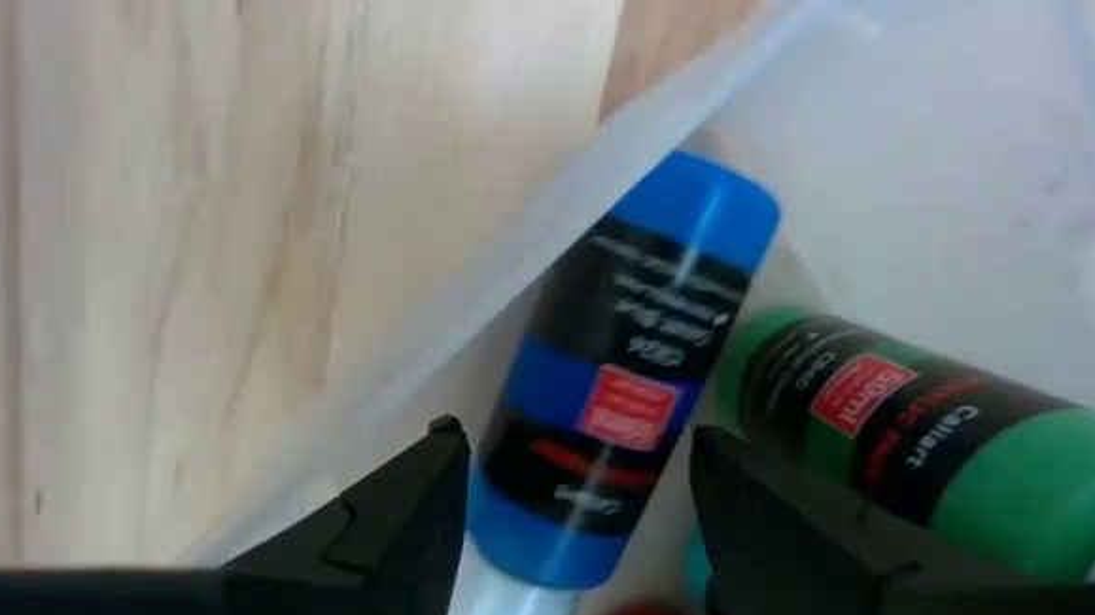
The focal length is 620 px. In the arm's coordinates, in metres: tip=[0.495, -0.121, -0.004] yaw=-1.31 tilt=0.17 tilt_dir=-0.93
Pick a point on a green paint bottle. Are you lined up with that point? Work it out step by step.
Green paint bottle: pixel (903, 436)
Spot straight below the gripper: (585, 450)
Gap right in the image ≈ 0.036 m
Gap up in the image ≈ 0.014 m
Image right, in the arm's axes = (cos(yaw), sin(yaw)) = (cos(-1.31), sin(-1.31)) = (0.258, -0.966)
Image up, in the arm's axes = (-sin(yaw), cos(yaw)) = (0.966, 0.258)
Move = gap right × image right + gap up × image up = 0.036 × (0.258, -0.966) + 0.014 × (0.966, 0.258) = (0.023, -0.031) m
Target = tip + move = (0.495, -0.121) + (0.023, -0.031) = (0.518, -0.152) m
Distance to move = √(0.023² + (-0.031)²) = 0.039 m
Lined up (within 0.02 m)? 0.039 ≥ 0.02, so no
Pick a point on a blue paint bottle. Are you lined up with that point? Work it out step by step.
Blue paint bottle: pixel (623, 386)
Spot straight below the gripper: (585, 450)
Gap right in the image ≈ 0.003 m
Gap up in the image ≈ 0.016 m
Image right, in the arm's axes = (cos(yaw), sin(yaw)) = (cos(-1.31), sin(-1.31)) = (0.258, -0.966)
Image up, in the arm's axes = (-sin(yaw), cos(yaw)) = (0.966, 0.258)
Move = gap right × image right + gap up × image up = 0.003 × (0.258, -0.966) + 0.016 × (0.966, 0.258) = (0.016, 0.001) m
Target = tip + move = (0.495, -0.121) + (0.016, 0.001) = (0.511, -0.120) m
Distance to move = √(0.016² + 0.001²) = 0.016 m
Lined up (within 0.02 m)? 0.016 < 0.02, so yes
